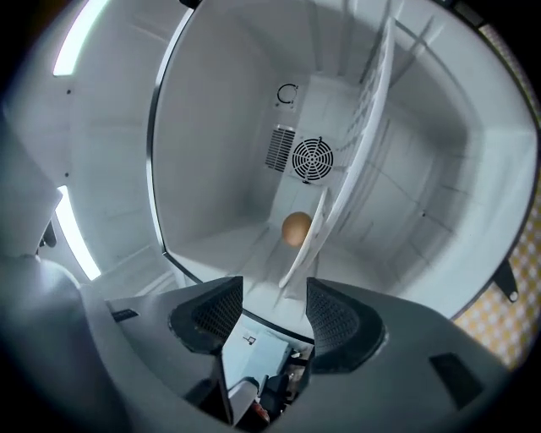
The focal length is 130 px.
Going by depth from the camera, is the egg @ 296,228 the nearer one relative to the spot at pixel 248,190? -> yes
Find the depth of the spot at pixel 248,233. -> roughly 26.7 centimeters
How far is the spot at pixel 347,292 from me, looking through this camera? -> roughly 6.7 centimeters
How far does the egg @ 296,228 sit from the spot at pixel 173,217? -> roughly 17.9 centimeters
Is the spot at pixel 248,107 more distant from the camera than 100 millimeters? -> yes
